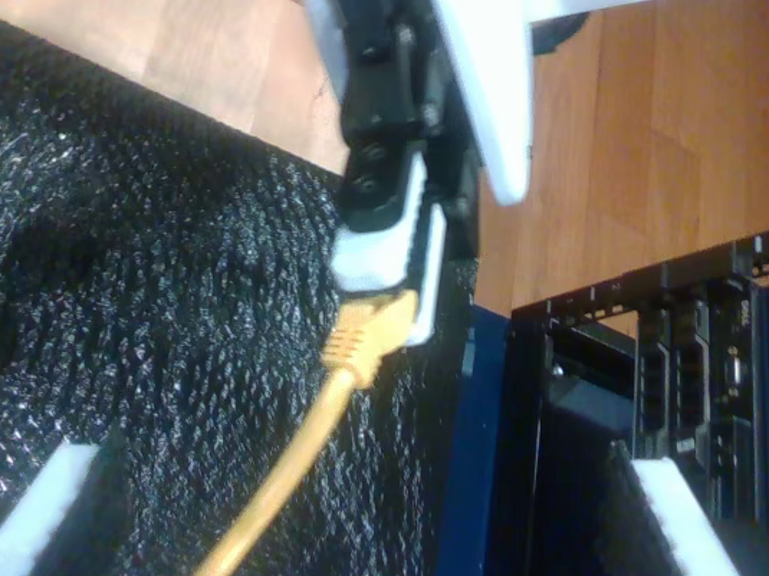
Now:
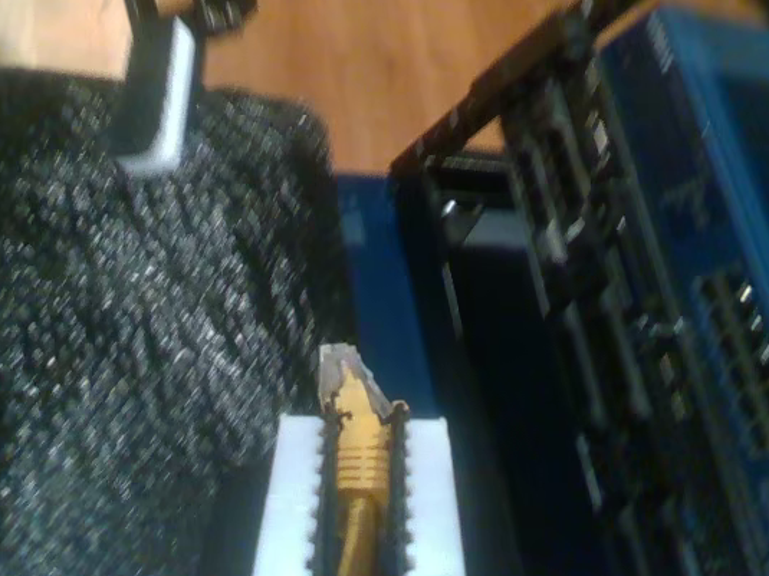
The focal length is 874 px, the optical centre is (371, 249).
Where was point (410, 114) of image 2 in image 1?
[506, 235]
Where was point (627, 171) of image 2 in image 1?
[754, 415]
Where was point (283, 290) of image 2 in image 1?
[399, 402]
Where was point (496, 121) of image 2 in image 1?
[633, 315]
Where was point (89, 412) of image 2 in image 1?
[216, 459]
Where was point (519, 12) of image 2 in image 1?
[635, 174]
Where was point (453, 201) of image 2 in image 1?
[558, 365]
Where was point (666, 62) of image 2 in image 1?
out of view
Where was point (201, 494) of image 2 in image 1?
[282, 563]
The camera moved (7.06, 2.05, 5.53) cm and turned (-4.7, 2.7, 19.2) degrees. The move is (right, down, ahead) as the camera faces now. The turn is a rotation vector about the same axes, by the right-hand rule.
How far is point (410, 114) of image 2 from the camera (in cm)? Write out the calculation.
Match in image 1: (506, 235)
Lens distortion: small
Corrected for the turn = (506, 235) rotated by (4.7, -2.7, -19.2) degrees = (442, 128)
Disparity in x = 442 - 410 = 32 px
Pixels from centre = 442 - 371 = 71 px
Depth = (focal length * move right - pixels from centre * move ahead) / disparity = (874 * 7.06 - 71 * 5.53) / 32 = (6170.44 - 392.63) / 32 = 5777.81 / 32 = 180.6 cm
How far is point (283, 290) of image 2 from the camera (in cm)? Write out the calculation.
Match in image 1: (399, 402)
Lens distortion: small
Corrected for the turn = (399, 402) rotated by (4.7, -2.7, -19.2) degrees = (395, 319)
Disparity in x = 395 - 283 = 112 px
Pixels from centre = 395 - 371 = 24 px
Depth = (focal length * move right - pixels from centre * move ahead) / disparity = (874 * 7.06 - 24 * 5.53) / 112 = (6170.44 - 132.72) / 112 = 6037.72 / 112 = 53.9 cm
